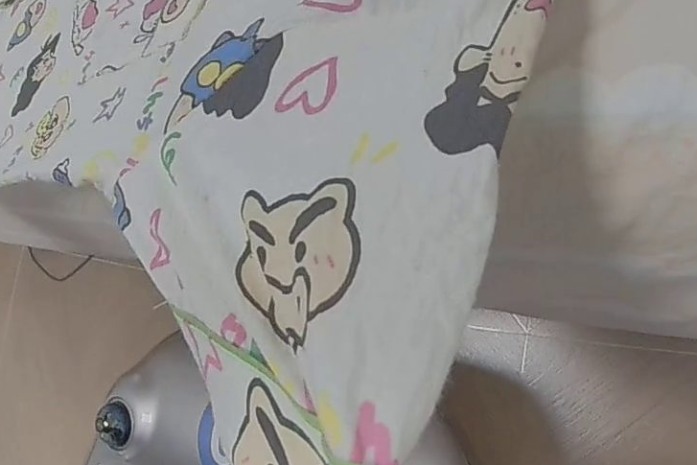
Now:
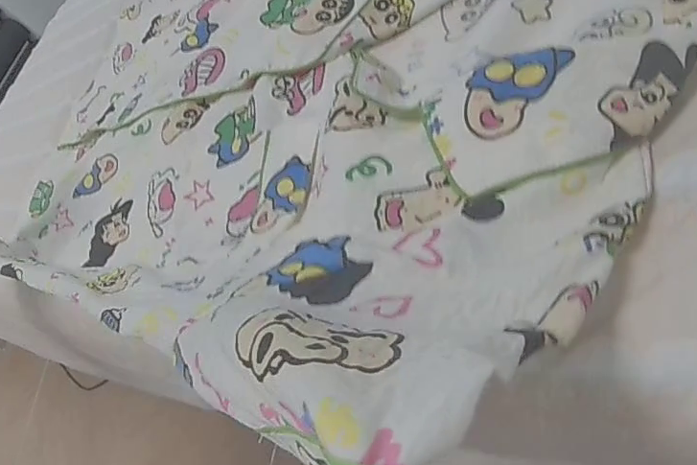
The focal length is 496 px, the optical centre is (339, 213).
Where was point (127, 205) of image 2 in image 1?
[55, 39]
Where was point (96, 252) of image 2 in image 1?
[24, 94]
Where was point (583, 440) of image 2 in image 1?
[550, 204]
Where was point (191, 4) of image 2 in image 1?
out of view
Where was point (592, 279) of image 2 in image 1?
out of view
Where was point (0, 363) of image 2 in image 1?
out of view
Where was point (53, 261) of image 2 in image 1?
out of view
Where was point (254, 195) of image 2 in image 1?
out of view
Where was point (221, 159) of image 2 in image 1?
out of view
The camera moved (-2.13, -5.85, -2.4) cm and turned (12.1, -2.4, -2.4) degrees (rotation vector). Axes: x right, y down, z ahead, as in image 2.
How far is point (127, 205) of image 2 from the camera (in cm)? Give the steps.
Same point in image 1: (55, 39)
Lens distortion: too large to triangulate
Estimated depth ≈ 37.9 cm
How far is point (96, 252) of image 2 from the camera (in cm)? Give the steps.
Same point in image 1: (24, 94)
Lens distortion: too large to triangulate
Estimated depth ≈ 38.0 cm
